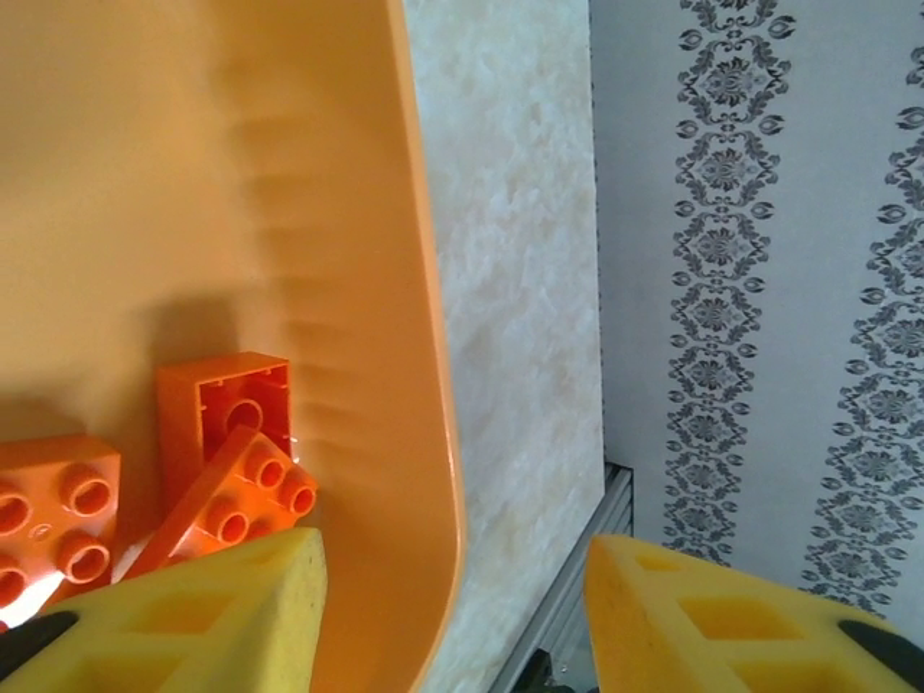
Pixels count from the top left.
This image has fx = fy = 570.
For this frame, decide whether the end effector is aligned with the upturned brick at (223, 413) to within 4.6 cm.
Answer: no
Along the line the hand is pointing, how far ahead of the fingertips does the upturned brick at (223, 413) lie? Tell me briefly.
Answer: Still 6.2 cm.
